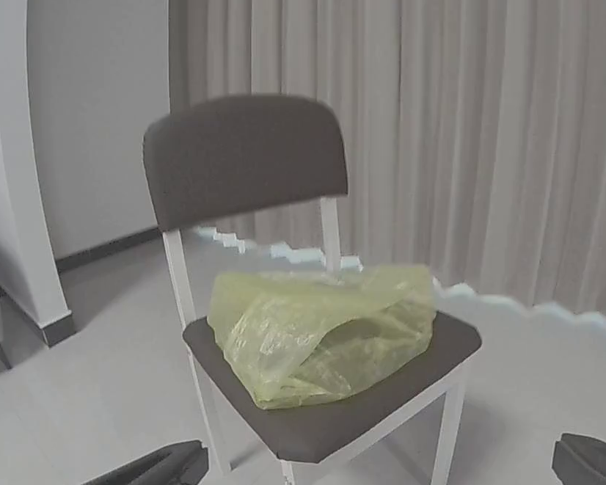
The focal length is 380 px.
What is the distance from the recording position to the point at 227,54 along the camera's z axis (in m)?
2.053

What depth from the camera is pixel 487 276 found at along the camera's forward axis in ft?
4.923

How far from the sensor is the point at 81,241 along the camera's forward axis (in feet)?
7.030

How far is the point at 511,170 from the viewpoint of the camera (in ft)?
4.407

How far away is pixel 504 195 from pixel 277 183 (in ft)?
3.574

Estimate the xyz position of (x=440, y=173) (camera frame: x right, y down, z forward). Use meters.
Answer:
(0.577, -0.298, 1.533)

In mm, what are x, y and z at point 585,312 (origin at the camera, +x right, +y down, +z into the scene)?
(1149, 288, 1279)

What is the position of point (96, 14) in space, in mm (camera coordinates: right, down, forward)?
(-1218, -1288, 1896)

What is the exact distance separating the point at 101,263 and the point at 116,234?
0.727ft

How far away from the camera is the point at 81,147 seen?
80.09 inches

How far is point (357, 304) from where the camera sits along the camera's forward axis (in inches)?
19.00

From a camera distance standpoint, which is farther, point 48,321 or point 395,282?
point 48,321

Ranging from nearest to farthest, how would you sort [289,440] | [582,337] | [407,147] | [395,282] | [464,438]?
1. [289,440]
2. [395,282]
3. [464,438]
4. [582,337]
5. [407,147]

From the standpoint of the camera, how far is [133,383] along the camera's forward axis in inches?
45.29

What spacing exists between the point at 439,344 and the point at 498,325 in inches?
38.35

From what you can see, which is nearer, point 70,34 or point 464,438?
point 464,438

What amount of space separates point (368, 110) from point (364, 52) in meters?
0.261

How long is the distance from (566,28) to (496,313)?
115.1 centimetres

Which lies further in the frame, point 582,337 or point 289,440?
point 582,337

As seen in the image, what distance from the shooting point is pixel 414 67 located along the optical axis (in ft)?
4.809

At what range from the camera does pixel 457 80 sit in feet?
4.446

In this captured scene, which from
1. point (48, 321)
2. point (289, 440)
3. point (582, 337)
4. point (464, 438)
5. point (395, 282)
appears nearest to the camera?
point (289, 440)

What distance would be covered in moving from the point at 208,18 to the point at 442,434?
2.343 meters
